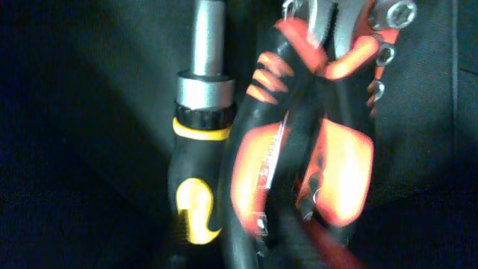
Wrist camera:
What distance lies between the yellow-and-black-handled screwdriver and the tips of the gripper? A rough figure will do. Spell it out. five centimetres
